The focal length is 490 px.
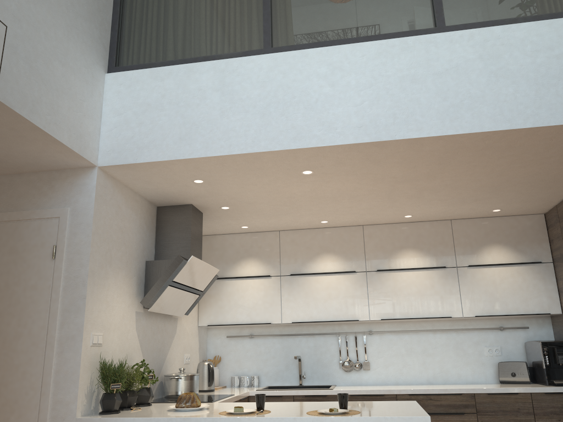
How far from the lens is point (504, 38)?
300 centimetres

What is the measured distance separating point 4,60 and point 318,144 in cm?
175

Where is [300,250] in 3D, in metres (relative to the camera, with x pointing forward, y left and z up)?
(4.98, -0.19, -0.41)

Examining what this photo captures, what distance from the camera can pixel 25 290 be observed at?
121 inches

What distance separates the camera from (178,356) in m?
4.40

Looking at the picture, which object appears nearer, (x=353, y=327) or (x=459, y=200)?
(x=459, y=200)

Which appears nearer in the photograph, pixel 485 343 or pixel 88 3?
pixel 88 3

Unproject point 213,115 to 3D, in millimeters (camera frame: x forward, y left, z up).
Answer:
(3197, 449, 629)

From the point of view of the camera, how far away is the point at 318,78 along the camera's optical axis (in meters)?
3.14

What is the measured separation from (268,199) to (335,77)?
128cm

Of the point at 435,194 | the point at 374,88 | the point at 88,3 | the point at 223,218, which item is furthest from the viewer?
the point at 223,218

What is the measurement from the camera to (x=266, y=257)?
5.03 meters

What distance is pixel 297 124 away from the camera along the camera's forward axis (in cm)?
308

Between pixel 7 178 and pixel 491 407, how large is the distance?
415 cm

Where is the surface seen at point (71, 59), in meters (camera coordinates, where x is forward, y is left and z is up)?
(3.03, 1.30, 0.94)

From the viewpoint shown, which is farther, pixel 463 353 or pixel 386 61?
pixel 463 353

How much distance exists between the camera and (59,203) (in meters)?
3.21

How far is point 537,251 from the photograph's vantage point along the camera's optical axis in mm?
4598

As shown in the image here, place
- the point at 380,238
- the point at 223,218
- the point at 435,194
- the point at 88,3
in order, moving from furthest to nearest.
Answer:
the point at 380,238 > the point at 223,218 > the point at 435,194 > the point at 88,3

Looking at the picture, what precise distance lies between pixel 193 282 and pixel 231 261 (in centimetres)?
102

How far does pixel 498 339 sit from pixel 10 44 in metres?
4.66

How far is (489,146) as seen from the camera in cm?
308

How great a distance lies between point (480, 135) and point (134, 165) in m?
2.19
